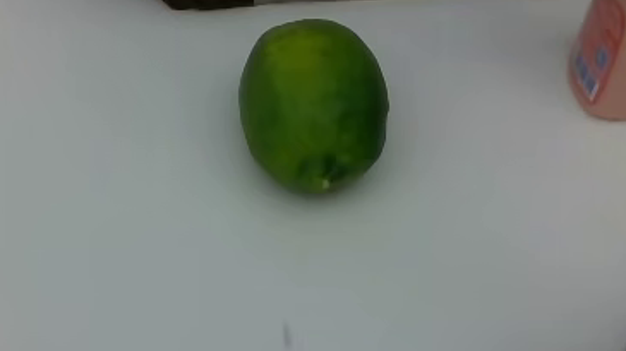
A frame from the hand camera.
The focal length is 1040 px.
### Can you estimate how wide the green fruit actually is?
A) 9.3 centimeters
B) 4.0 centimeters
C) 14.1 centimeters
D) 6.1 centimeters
D

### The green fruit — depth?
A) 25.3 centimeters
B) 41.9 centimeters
B

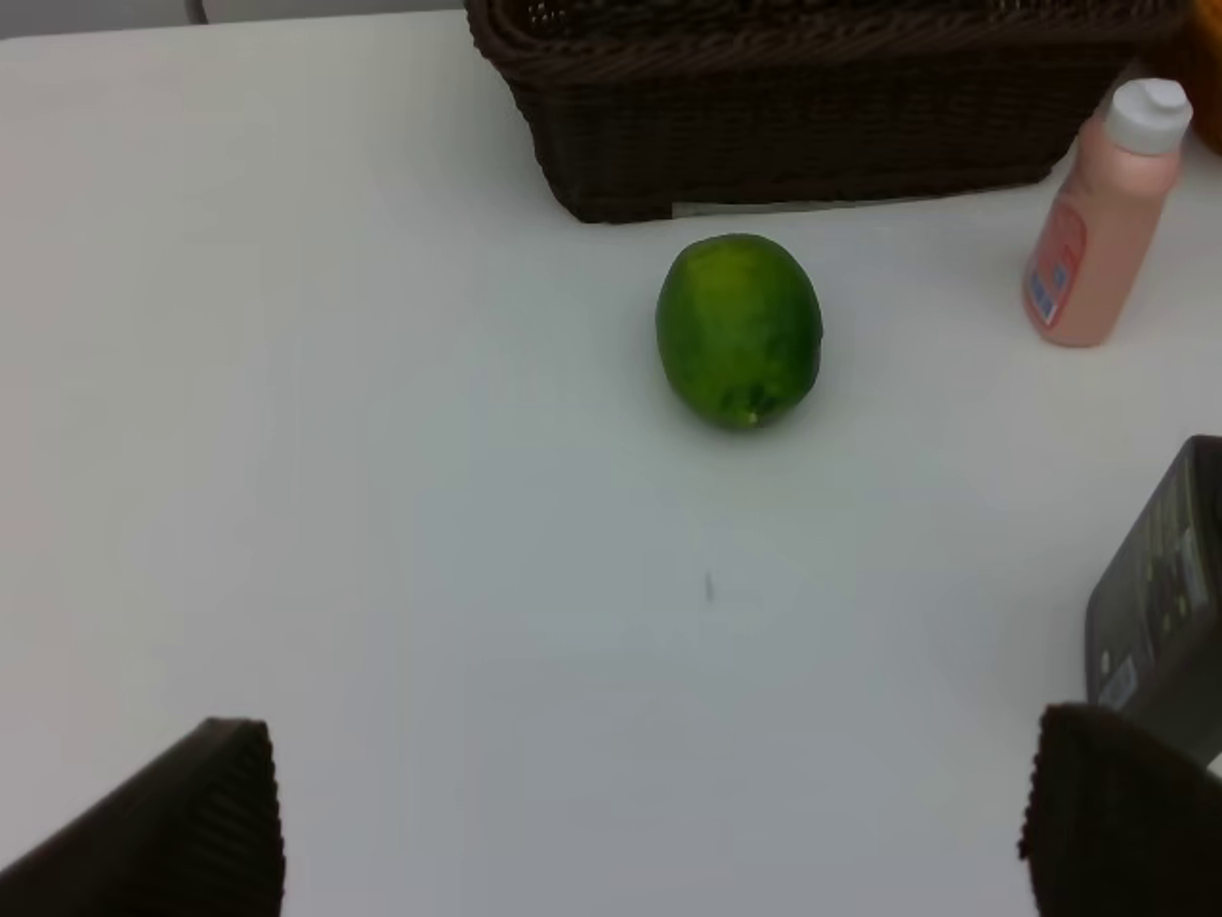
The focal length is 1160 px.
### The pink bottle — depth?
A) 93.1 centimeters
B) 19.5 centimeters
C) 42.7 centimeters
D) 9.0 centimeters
C

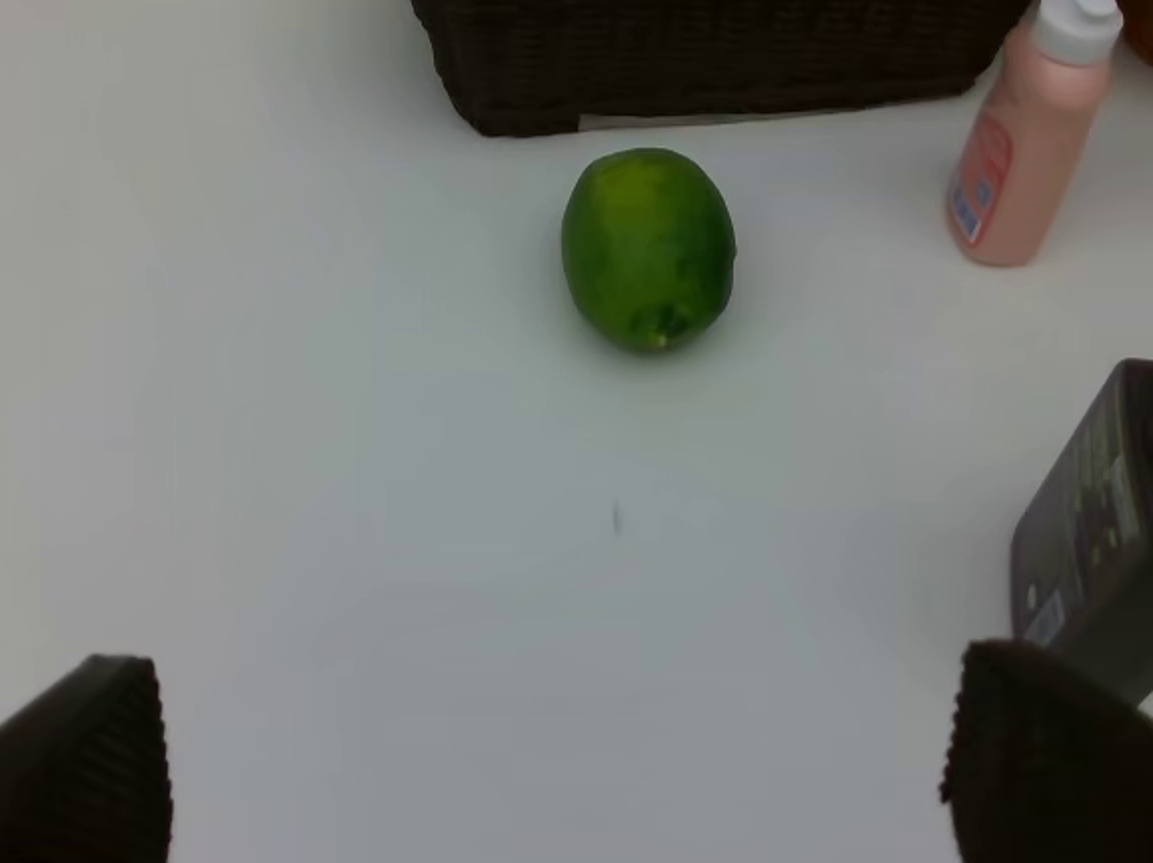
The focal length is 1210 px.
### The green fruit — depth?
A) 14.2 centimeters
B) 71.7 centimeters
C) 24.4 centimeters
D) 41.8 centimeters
D

